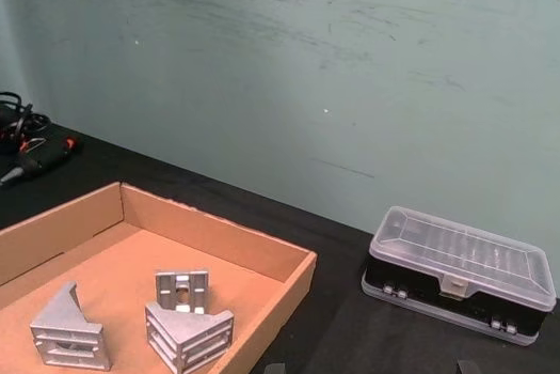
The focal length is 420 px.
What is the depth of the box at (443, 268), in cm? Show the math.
Actual size ≈ 15.3 cm
Edge pixels: (370, 244), (554, 304)
Apparent size = √((554 − 370)² + (304 − 244)²) = 194 px
Distance = focal length × actual size / apparent size = 420 × 15.3 / 194 = 33.1 cm
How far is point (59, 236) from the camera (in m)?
0.334
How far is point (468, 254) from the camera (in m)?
0.368
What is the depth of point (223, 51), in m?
0.729
